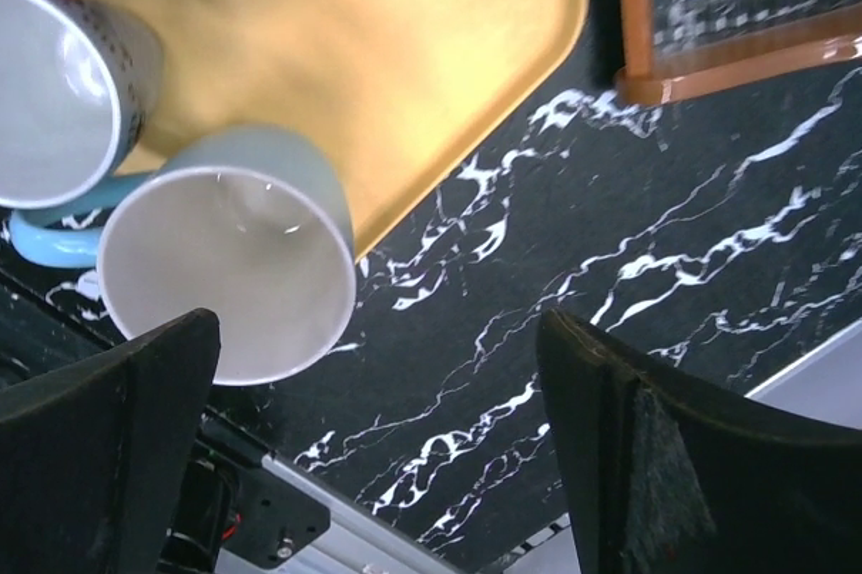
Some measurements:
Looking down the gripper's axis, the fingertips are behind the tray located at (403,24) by fifteen centimetres.
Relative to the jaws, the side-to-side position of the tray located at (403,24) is one centimetre to the right.
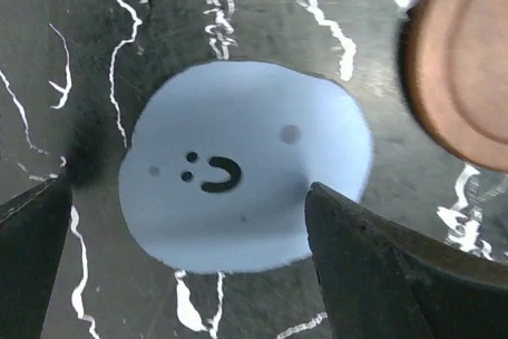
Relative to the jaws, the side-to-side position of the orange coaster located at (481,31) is nine centimetres to the right.
